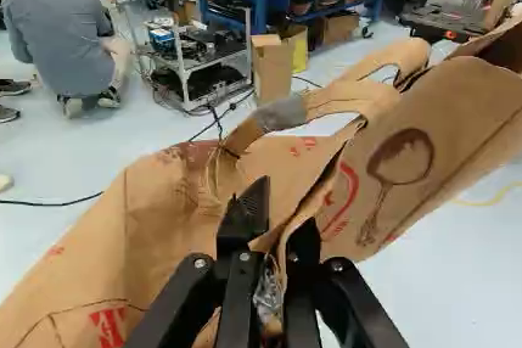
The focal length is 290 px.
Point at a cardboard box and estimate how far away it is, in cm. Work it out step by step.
Pixel: (271, 54)
Edges: (253, 69), (291, 67)
Apparent size = sqrt((291 - 253)^2 + (69 - 67)^2) = 38 px
True size ≈ 22.9 cm
Depth = focal length * true size / apparent size = 290 * 22.9 / 38 = 174.8 cm
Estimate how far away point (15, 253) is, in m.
1.045
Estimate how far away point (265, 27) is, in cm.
192.1
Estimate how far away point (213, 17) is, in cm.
214.2
